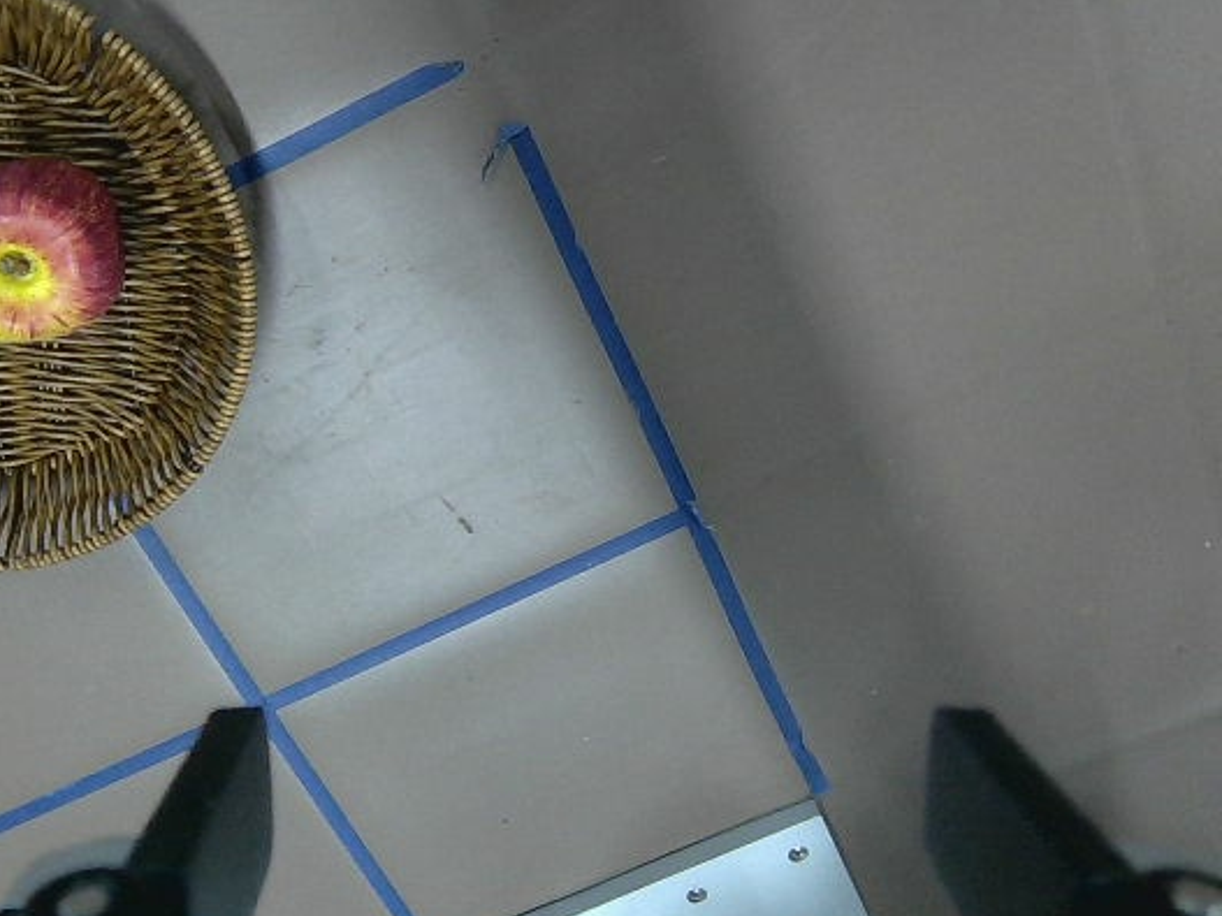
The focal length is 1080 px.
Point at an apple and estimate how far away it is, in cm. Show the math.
Pixel: (28, 228)
Endpoints: (15, 160), (41, 339)
Span in pixels = √((41 - 15)² + (339 - 160)²) = 181 px
True span ≈ 6.6 cm
Depth = focal length × true span / span in pixels = 1080 × 6.6 / 181 = 39.4 cm
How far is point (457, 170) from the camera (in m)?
0.462
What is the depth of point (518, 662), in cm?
55.2
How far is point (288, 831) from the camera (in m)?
0.581
